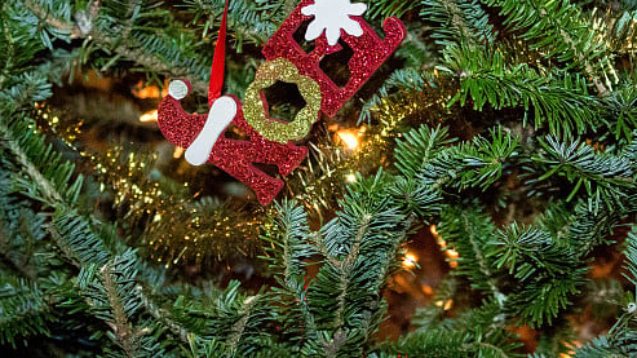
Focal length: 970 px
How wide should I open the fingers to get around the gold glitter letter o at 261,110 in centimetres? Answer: 3.2cm.
